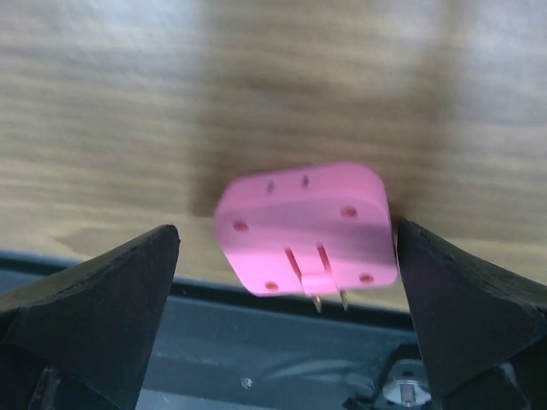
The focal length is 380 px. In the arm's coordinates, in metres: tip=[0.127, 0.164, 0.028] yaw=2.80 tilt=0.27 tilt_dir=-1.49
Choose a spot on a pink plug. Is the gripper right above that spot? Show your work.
Pink plug: at (308, 231)
Spot straight below the gripper: (286, 231)
Gap right in the picture ≈ 0.010 m
Gap up in the picture ≈ 0.008 m
Picture right, in the arm's axes = (cos(yaw), sin(yaw)) = (cos(2.80), sin(2.80)) = (-0.942, 0.335)
Picture up, in the arm's axes = (-sin(yaw), cos(yaw)) = (-0.335, -0.942)
Move = gap right × picture right + gap up × picture up = 0.010 × (-0.942, 0.335) + 0.008 × (-0.335, -0.942) = (-0.012, -0.004) m
Goal = tip + move = (0.127, 0.164) + (-0.012, -0.004) = (0.115, 0.160) m
Distance to move = √((-0.012)² + (-0.004)²) = 0.013 m
Lined up (within 0.02 m)? 0.013 < 0.02, so yes
